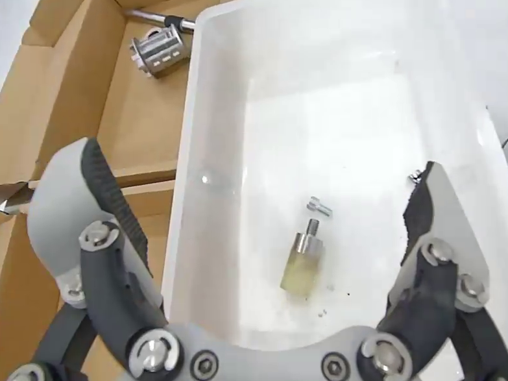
Is the threaded stud too wide to fit between gripper fingers opened all the way to 1 centimetre? Return a boolean.
Answer: True
right or left: where does the threaded stud have to go to get to the shallow white plastic tray at x=199, y=111?
Answer: Left
To bring the tiny silver screw to the shallow white plastic tray at x=199, y=111, is the motion to the right or to the left in the image?
Answer: Left
If the shallow white plastic tray at x=199, y=111 were slid to the tiny silver screw, which way would it move in the image, down or up?
Answer: Down
With the shallow white plastic tray at x=199, y=111 as the fixed target, is the threaded stud moved down or up in the image?
Answer: Up
